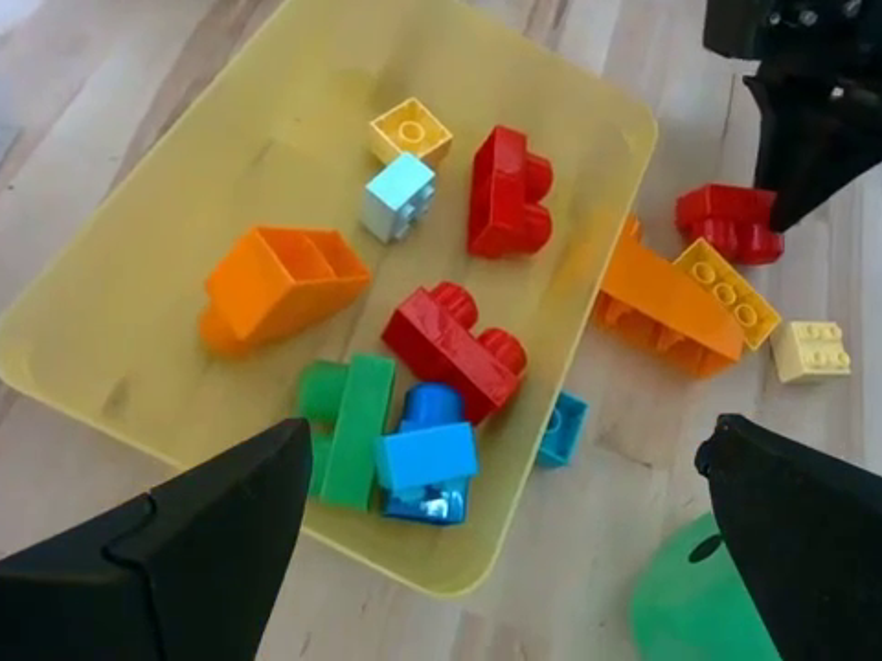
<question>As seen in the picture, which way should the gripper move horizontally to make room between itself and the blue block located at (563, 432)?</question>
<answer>left</answer>
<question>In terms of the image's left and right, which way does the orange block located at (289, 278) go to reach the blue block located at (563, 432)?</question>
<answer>right</answer>
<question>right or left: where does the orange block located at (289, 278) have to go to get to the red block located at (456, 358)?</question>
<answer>right</answer>
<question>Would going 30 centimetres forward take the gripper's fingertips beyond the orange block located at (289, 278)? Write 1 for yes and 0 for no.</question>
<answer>1</answer>
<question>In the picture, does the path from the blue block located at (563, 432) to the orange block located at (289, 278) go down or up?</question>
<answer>up</answer>
